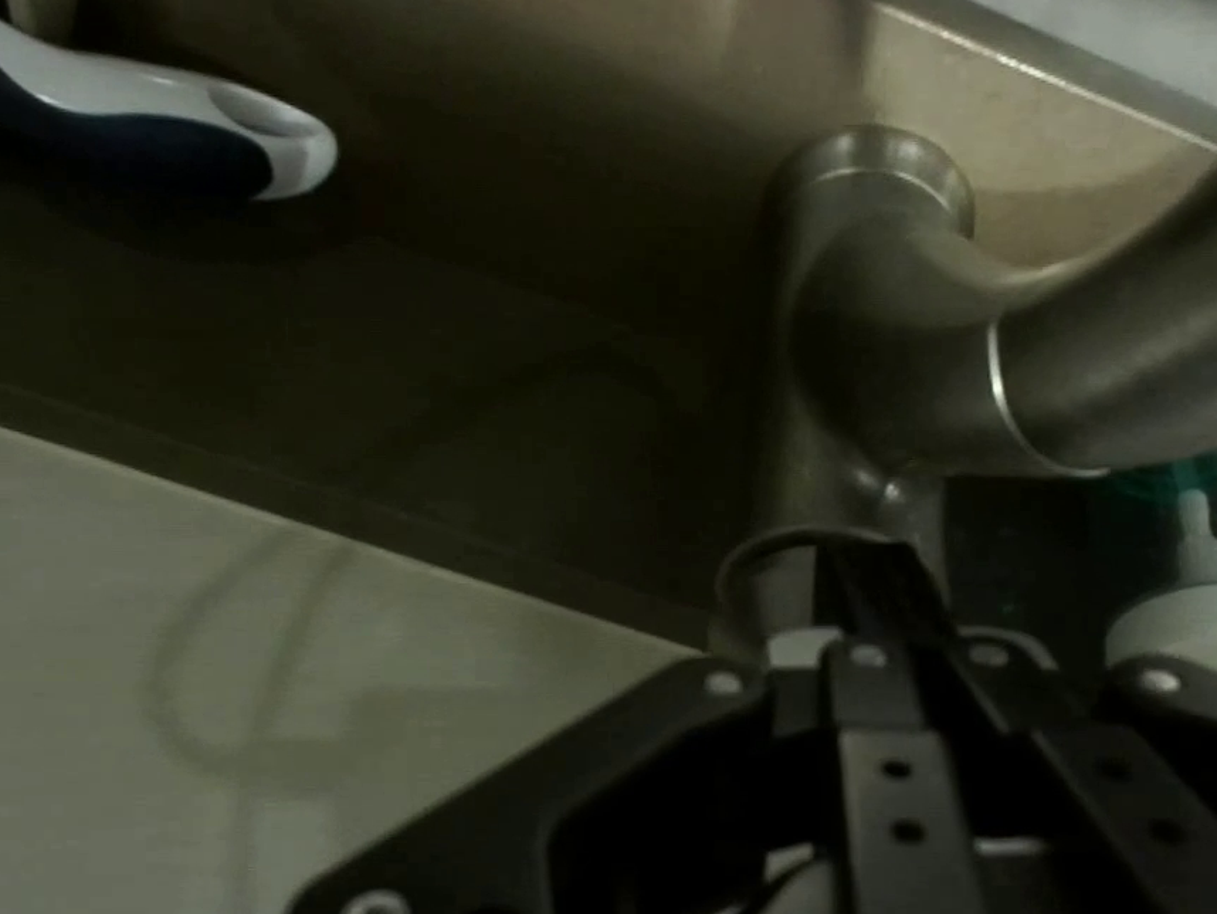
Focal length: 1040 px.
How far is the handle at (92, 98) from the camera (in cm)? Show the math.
Real size ≈ 2.8 cm
Edges: (74, 159), (106, 57)
Apparent size = √((106 - 74)² + (159 - 57)²) = 107 px
Depth = focal length × real size / apparent size = 1040 × 2.8 / 107 = 27.2 cm
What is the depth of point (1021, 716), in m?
0.114
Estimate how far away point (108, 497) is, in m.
0.295
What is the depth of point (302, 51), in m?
0.302
